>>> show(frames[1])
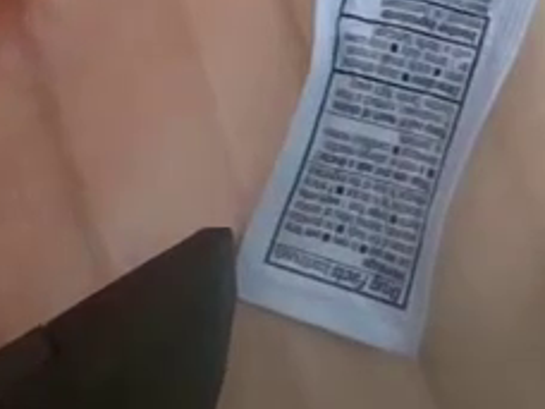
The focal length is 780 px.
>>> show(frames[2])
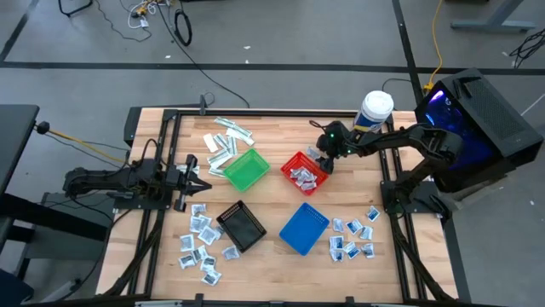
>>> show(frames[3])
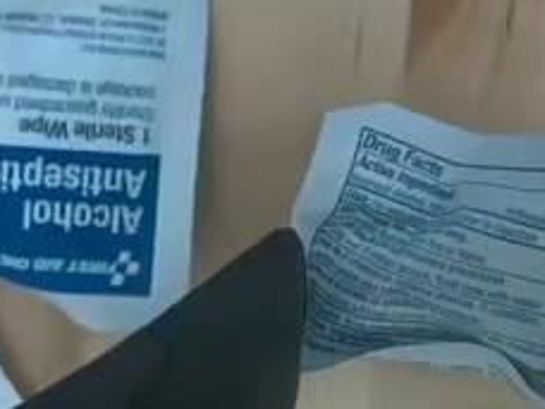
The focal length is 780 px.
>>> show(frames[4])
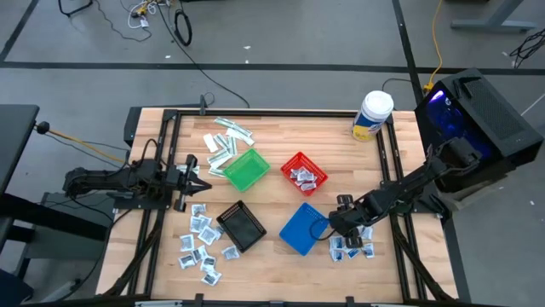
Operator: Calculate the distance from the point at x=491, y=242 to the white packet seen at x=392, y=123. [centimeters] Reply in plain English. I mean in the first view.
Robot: 2.3 centimeters or so.
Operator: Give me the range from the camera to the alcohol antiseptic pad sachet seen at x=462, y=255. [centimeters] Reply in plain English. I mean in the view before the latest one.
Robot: Its depth is about 10.9 centimeters.
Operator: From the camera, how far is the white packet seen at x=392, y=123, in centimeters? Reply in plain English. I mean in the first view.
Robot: I'd say 11.3 centimeters.
